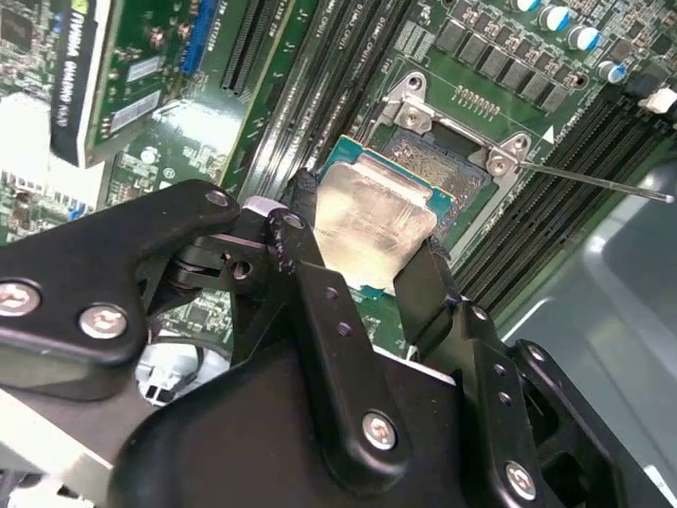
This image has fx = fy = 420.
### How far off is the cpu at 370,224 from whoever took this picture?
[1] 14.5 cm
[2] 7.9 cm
[1] 14.5 cm

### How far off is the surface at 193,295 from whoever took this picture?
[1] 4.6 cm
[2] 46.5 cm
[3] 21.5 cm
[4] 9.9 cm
[4] 9.9 cm

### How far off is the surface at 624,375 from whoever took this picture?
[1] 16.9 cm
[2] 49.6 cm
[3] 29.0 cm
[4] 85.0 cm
[1] 16.9 cm

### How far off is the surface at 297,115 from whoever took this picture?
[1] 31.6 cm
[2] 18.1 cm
[2] 18.1 cm

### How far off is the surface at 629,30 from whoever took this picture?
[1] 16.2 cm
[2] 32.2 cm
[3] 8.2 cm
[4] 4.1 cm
[1] 16.2 cm

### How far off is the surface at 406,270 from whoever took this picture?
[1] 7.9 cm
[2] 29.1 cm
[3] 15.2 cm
[3] 15.2 cm

